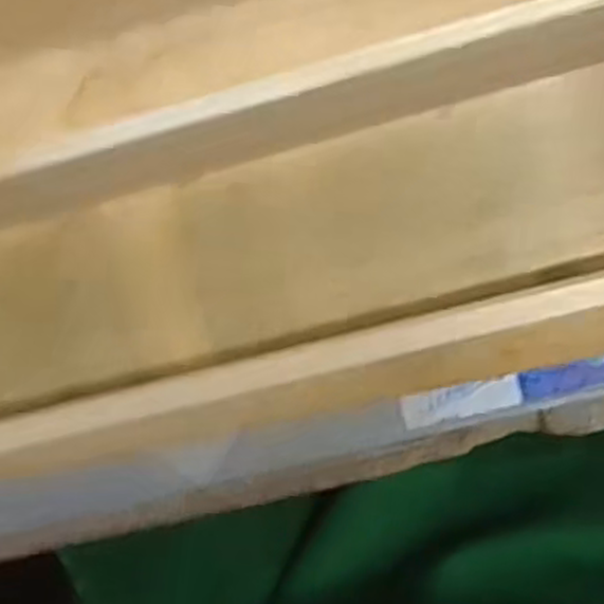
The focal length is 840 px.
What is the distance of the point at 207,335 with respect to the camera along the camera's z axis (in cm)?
37.6

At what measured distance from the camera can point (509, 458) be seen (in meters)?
0.47

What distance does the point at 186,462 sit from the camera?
39.1 centimetres

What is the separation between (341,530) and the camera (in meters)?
0.47

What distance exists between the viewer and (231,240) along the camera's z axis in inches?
14.66

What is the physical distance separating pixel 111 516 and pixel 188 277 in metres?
0.12

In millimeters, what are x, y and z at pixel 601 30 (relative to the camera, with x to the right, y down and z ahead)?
(117, -106, 330)

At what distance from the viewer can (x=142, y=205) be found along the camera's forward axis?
377 mm

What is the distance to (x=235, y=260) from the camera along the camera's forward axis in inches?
14.67

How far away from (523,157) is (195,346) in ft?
0.54

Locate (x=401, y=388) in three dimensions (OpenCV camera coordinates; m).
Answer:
(0.045, 0.039, 0.380)

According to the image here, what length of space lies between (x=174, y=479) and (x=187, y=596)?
0.359ft

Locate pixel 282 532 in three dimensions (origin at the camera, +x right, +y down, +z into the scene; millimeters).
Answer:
(-11, 131, 477)

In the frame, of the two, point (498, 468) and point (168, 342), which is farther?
point (498, 468)

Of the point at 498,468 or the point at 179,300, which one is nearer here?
the point at 179,300

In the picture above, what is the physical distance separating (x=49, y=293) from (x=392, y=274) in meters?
0.15

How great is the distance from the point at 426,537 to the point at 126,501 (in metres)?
0.17

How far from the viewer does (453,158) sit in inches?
14.13

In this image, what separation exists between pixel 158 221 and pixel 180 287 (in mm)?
31

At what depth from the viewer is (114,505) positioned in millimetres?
401
